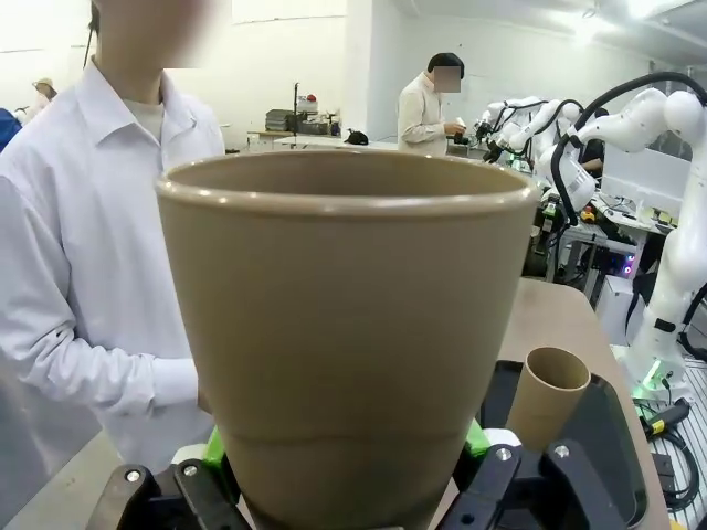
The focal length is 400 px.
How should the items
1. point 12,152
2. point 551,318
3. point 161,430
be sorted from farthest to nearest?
point 551,318
point 161,430
point 12,152

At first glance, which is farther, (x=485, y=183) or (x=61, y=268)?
(x=61, y=268)

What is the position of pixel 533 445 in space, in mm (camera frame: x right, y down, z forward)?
(231, 213, 428)

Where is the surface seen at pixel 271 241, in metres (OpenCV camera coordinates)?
(-0.010, -0.004, 0.055)

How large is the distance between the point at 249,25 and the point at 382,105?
7.307ft

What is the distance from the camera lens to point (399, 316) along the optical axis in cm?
6.0

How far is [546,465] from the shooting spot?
0.089 m

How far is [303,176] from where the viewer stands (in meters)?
0.111

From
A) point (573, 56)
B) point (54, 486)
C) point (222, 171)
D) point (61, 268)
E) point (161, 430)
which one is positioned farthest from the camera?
point (573, 56)

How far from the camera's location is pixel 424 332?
0.063 meters

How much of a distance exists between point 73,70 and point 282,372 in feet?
21.731

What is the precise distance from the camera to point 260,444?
0.079 meters

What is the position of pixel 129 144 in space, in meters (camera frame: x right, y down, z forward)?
(-0.286, -0.171, 0.457)

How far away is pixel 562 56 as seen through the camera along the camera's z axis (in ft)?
10.703

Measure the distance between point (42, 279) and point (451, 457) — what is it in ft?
1.629

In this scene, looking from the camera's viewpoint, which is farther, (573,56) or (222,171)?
(573,56)

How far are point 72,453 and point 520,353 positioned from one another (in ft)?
5.823

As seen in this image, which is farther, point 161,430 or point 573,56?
point 573,56

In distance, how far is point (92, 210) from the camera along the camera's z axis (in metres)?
0.417

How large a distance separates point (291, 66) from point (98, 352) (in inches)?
181.90

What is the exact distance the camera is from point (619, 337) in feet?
5.170

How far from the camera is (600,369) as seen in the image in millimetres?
669

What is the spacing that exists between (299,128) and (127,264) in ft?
12.592
